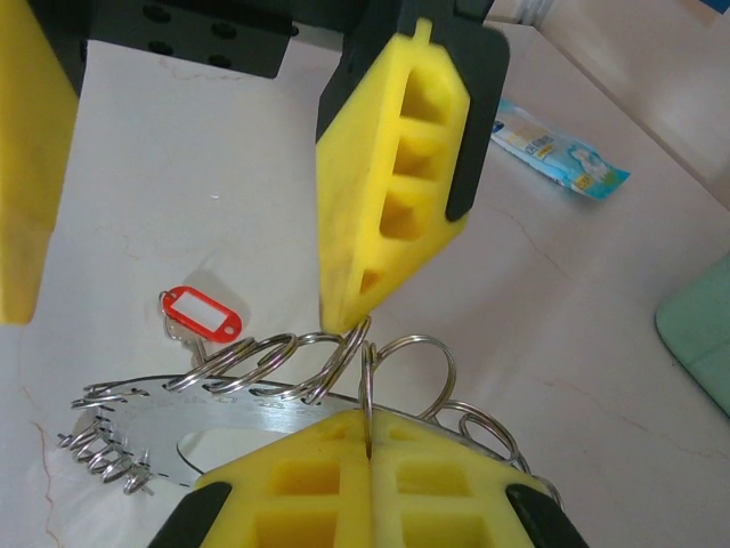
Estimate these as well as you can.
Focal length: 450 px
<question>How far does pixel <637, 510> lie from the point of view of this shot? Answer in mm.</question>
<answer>Around 251 mm.</answer>
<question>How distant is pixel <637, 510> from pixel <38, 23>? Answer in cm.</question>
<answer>Around 32.8 cm.</answer>
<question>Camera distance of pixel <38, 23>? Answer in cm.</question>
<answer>Around 8.4 cm.</answer>
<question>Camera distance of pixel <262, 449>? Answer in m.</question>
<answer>Around 0.074 m.</answer>
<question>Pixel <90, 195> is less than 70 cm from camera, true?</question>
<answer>Yes.</answer>
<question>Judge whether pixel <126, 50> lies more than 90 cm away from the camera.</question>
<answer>No.</answer>
